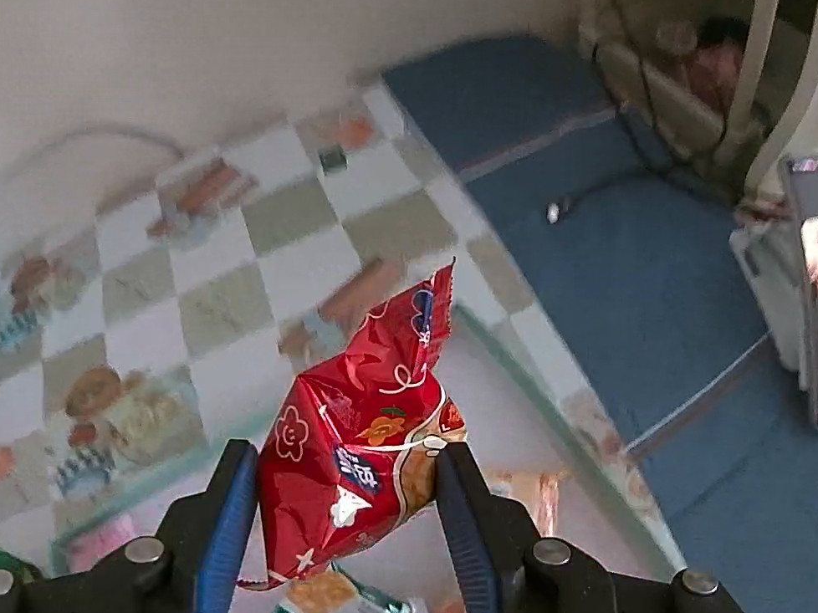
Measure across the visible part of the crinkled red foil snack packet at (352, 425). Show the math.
Physical span ≈ 4.0 cm
Endpoints: (303, 371), (426, 505)
Span in the image = √((426 - 303)² + (505 - 371)²) = 182 px
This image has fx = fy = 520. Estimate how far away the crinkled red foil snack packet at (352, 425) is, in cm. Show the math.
Depth = focal length × physical span / span in the image = 520 × 4.0 / 182 = 11.4 cm
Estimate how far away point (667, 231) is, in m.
0.303
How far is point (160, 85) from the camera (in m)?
0.399
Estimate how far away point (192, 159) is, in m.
0.442
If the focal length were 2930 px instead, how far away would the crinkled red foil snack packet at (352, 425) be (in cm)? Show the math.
Depth = focal length × physical span / span in the image = 2930 × 4.0 / 182 = 64.4 cm
